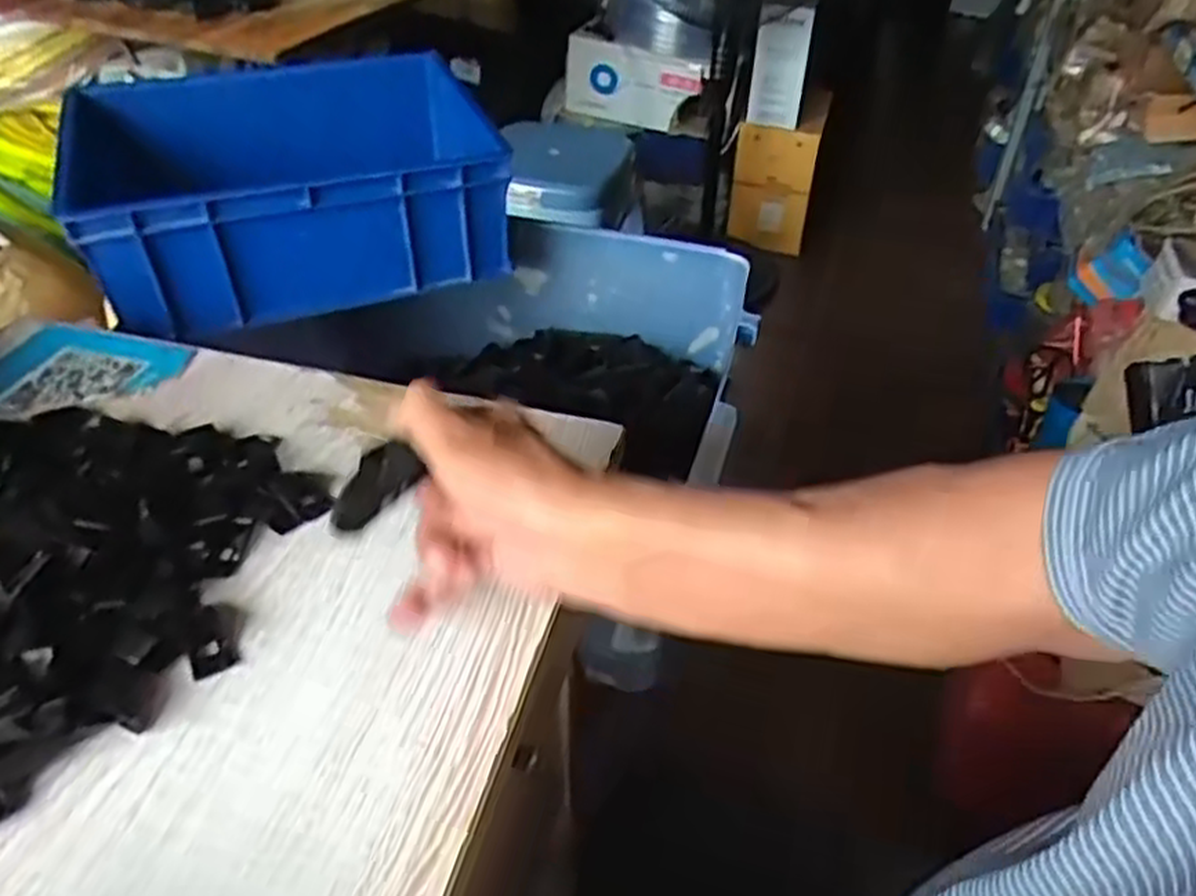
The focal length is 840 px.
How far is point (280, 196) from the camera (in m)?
0.71
